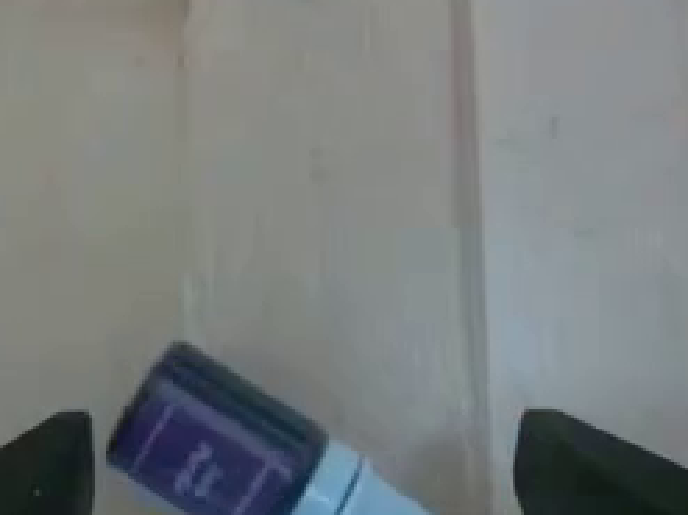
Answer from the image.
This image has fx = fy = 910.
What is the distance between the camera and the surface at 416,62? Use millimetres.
142 millimetres from the camera.
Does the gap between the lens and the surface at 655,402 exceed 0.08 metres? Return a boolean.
true
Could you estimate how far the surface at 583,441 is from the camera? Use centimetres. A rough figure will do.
The depth is 10 centimetres.
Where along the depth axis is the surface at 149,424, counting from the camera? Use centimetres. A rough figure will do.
I'd say 11 centimetres.
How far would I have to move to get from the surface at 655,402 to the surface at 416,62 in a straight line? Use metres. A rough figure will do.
Around 0.06 metres.
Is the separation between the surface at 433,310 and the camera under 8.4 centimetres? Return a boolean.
false
